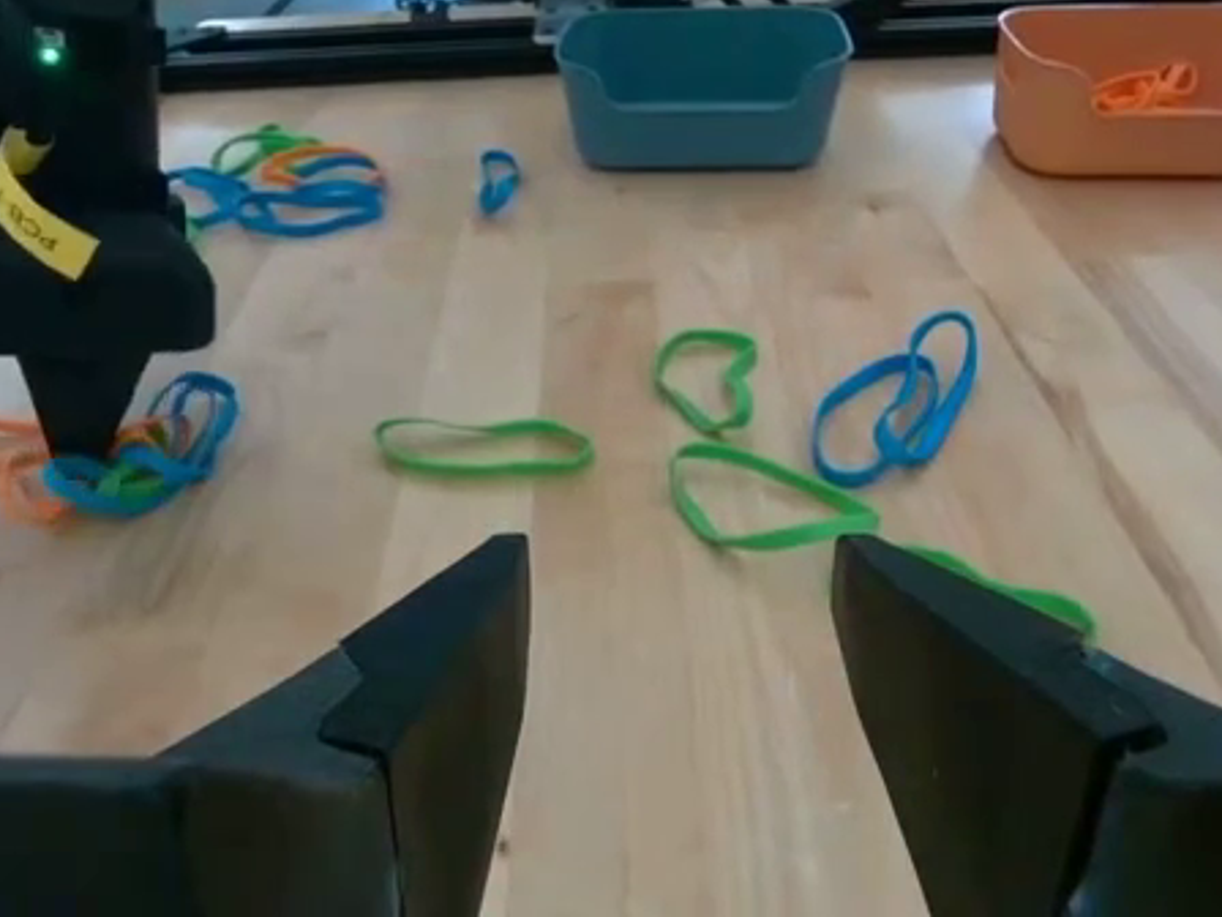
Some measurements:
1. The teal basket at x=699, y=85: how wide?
14.0 centimetres
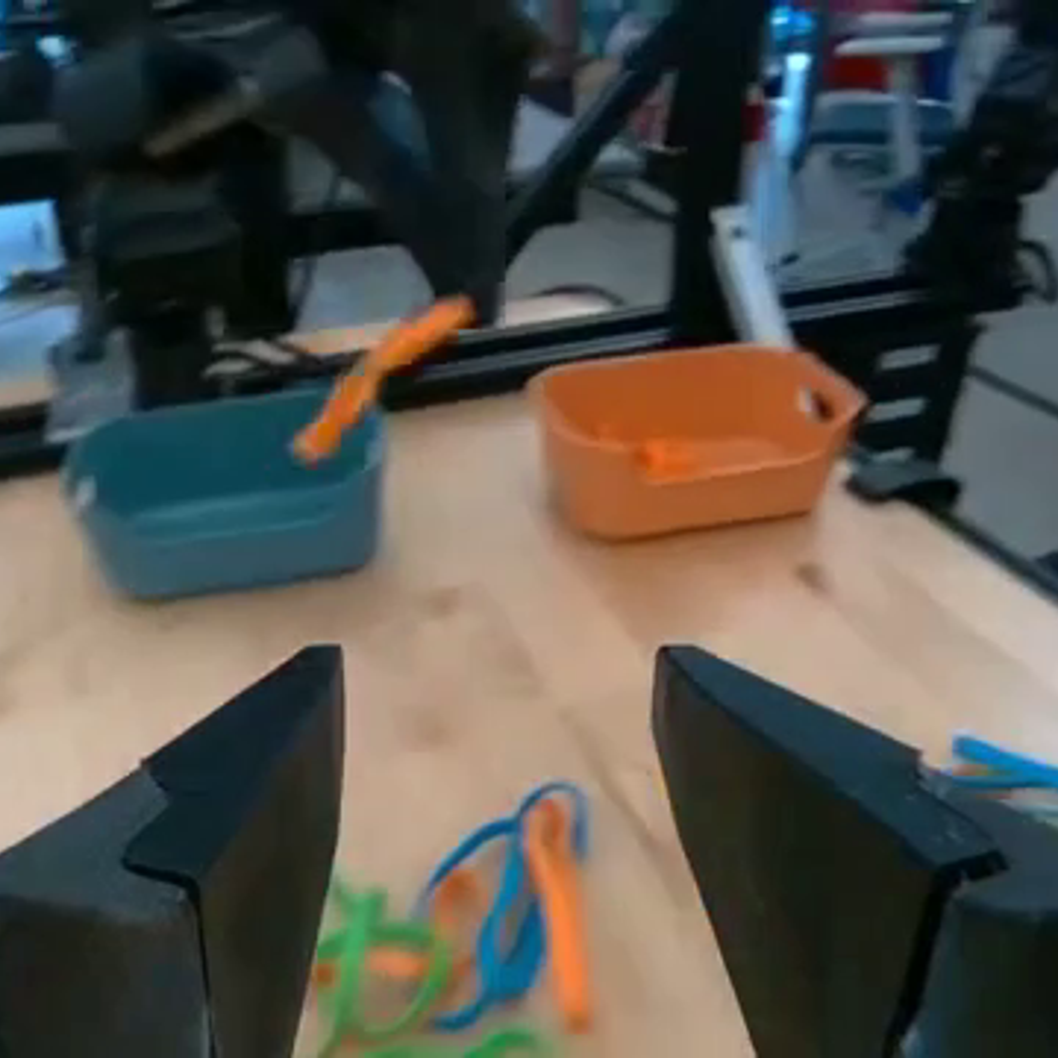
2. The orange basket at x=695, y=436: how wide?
15.5 centimetres
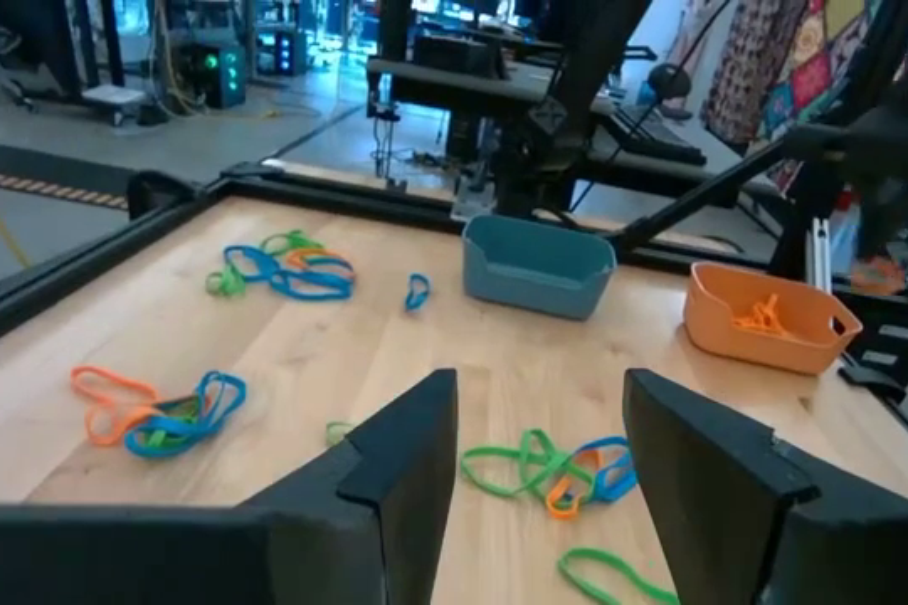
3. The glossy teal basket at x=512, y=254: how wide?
14.1 centimetres
